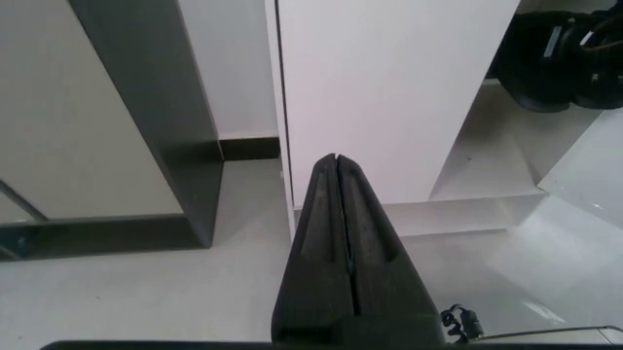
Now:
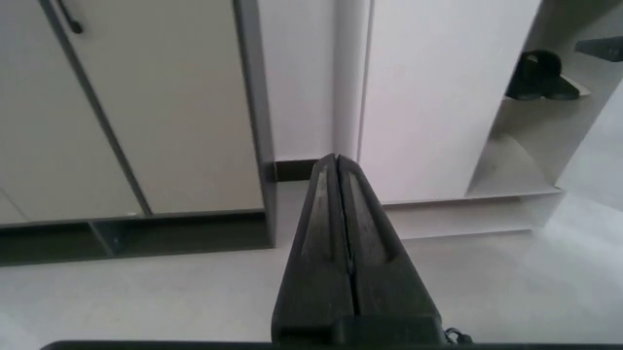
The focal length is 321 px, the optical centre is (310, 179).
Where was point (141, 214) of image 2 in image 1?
[33, 220]
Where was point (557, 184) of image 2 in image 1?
[540, 184]
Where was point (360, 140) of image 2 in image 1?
[290, 141]
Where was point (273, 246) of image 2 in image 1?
[206, 246]
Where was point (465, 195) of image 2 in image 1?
[429, 198]
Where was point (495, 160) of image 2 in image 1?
[474, 150]
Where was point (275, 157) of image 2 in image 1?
[218, 136]
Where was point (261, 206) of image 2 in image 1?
[180, 211]
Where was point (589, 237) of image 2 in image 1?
[570, 238]
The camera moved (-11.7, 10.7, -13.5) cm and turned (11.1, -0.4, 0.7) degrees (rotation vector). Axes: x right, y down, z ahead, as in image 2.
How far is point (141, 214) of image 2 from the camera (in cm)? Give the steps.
Match in image 1: (33, 220)
Lens distortion: small
Corrected for the turn = (33, 220) rotated by (-11.1, 0.4, -0.7) degrees = (25, 289)
Disparity in x = 25 - 141 = -116 px
Pixels from centre = 25 - 310 = -285 px
Depth = (focal length * move right - pixels from centre * move ahead) / disparity = (321 * (-11.7) - (-285) * (-13.5)) / (-116) = (-3755.7 - 3847.5) / (-116) = -7603.2 / (-116) = 65.5 cm
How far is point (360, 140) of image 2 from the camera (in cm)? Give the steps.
Match in image 1: (290, 141)
Lens distortion: small
Corrected for the turn = (290, 141) rotated by (-11.1, 0.4, -0.7) degrees = (292, 204)
Disparity in x = 292 - 360 = -68 px
Pixels from centre = 292 - 310 = -18 px
Depth = (focal length * move right - pixels from centre * move ahead) / disparity = (321 * (-11.7) - (-18) * (-13.5)) / (-68) = (-3755.7 - 243) / (-68) = -3998.7 / (-68) = 58.8 cm
